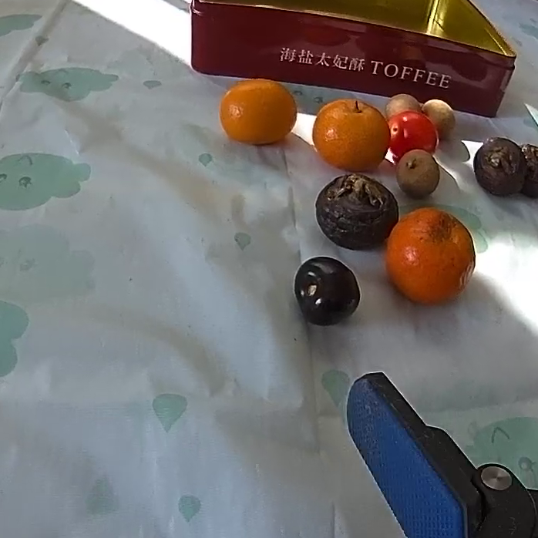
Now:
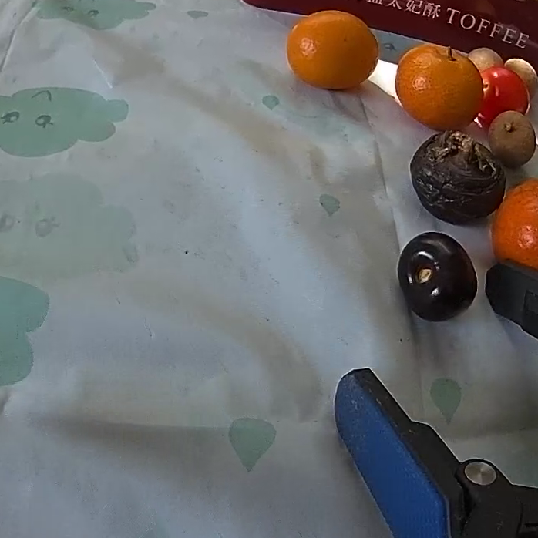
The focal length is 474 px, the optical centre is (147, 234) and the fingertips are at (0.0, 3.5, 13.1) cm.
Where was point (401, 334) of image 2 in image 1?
[296, 336]
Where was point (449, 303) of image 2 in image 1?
[333, 310]
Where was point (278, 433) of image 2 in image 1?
[189, 405]
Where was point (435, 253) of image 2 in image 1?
[319, 272]
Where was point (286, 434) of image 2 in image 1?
[196, 407]
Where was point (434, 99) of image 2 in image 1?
[341, 147]
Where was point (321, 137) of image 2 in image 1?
[245, 186]
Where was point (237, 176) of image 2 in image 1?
[173, 222]
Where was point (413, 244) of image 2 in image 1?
[304, 267]
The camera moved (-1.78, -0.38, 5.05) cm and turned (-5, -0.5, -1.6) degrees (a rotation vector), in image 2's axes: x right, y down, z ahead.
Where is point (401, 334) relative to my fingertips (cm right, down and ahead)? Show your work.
Match in image 1: (296, 336)
Lens distortion: too large to triangulate
Depth: about 12.6 cm
Right of the camera: about 7.6 cm
Down from the camera: about 3.0 cm
From the fingertips = (right, down, depth) - fingertips = (7.6, 3.0, 12.6) - (0.0, 3.5, 13.1) = (7.6, -0.5, -0.5) cm
Between the fingers? no
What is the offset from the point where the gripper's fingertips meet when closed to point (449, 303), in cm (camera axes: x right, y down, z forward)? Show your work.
Match in image 1: (333, 310)
Lens distortion: too large to triangulate
Depth: about 11.6 cm
Right of the camera: about 8.7 cm
Down from the camera: about 2.0 cm
From the fingertips = (right, down, depth) - fingertips = (8.7, 2.0, 11.6) - (0.0, 3.5, 13.1) = (8.7, -1.5, -1.5) cm
Between the fingers? no
